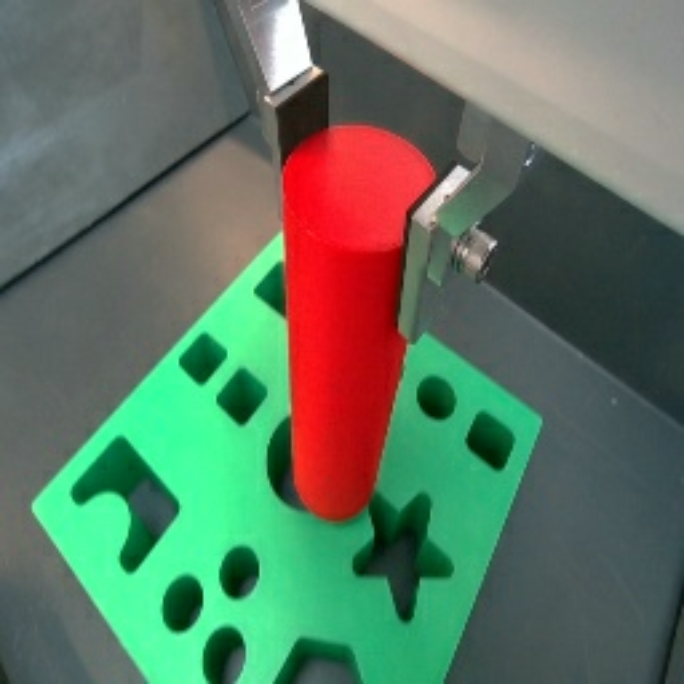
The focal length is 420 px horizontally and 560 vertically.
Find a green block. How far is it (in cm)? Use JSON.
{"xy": [180, 519], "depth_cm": 24.2}
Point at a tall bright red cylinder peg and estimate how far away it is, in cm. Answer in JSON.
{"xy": [348, 191], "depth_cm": 13.2}
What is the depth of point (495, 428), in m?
0.280
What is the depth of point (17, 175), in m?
0.391
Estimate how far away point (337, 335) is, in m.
0.142
